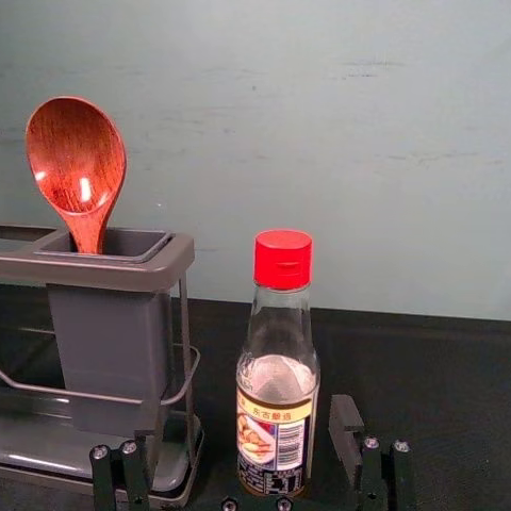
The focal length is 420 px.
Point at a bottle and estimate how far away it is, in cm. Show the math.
Position in the image: (277, 411)
Edge pixels: (237, 366), (318, 366)
Size in pixels = 318 - 237 = 81 px
True size ≈ 4.4 cm
Distance from the camera = focal length · true size / size in pixels = 420 · 4.4 / 81 = 22.8 cm
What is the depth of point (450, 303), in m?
0.785
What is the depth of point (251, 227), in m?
0.799
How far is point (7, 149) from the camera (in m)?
0.825
